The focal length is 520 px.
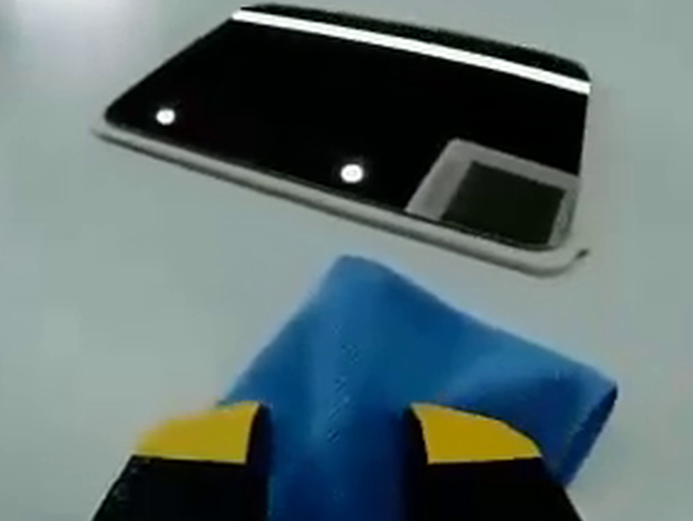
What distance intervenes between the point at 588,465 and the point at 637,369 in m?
0.054

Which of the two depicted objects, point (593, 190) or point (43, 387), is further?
point (593, 190)

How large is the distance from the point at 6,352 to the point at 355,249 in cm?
18.1

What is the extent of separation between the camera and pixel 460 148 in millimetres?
298

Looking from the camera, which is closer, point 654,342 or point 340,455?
point 340,455

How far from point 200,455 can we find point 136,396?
0.131 meters

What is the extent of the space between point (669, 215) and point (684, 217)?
0.036 ft

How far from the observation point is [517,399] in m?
0.113

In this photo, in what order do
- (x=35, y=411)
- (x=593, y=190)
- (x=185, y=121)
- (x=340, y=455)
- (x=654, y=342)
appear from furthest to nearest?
(x=185, y=121) > (x=593, y=190) > (x=654, y=342) > (x=35, y=411) > (x=340, y=455)

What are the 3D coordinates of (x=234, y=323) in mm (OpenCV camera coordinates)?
(-49, 29, 230)

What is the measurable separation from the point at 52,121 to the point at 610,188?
387mm

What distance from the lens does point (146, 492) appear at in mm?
77

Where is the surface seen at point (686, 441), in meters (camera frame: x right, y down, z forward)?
(0.149, 0.085, 0.184)

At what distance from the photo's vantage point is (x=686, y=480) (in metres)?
0.172

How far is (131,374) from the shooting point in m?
0.210

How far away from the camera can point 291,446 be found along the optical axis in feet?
0.370

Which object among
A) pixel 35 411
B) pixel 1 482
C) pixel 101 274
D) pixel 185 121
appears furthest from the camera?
pixel 185 121

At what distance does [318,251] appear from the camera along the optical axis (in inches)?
10.11

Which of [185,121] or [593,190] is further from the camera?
[185,121]

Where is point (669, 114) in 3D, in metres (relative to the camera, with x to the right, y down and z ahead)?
(0.254, -0.101, 0.336)

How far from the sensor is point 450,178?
0.924 feet

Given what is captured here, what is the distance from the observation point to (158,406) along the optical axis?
20.1cm

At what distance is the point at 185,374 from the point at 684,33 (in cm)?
56.8
